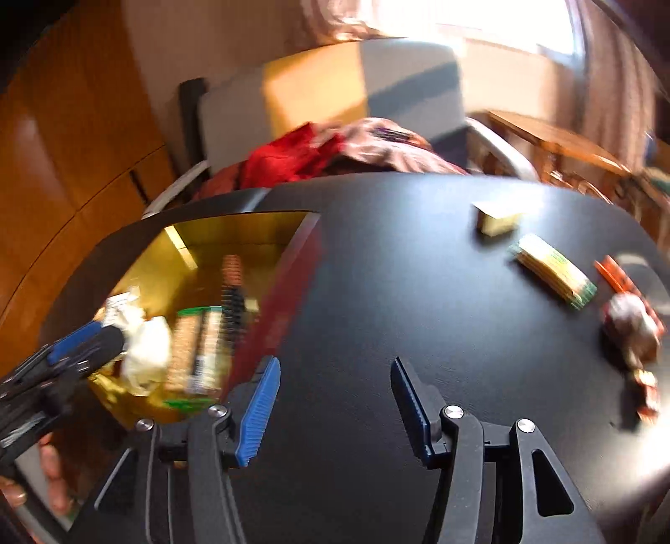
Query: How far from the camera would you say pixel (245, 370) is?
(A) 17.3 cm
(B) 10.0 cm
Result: A
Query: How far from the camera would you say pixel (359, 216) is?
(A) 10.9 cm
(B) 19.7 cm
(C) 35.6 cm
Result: C
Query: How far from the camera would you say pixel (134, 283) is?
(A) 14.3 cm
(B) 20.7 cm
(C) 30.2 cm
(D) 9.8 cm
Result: C
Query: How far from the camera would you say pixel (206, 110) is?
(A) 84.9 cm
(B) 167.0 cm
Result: A
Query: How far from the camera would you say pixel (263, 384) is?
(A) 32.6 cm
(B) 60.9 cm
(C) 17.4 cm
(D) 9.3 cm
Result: D
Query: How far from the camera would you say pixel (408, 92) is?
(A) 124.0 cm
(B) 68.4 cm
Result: B
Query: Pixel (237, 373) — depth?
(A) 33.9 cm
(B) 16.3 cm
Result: B
